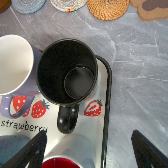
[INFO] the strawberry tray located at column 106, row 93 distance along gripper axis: 98 mm
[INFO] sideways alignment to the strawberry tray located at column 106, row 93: 35 mm right
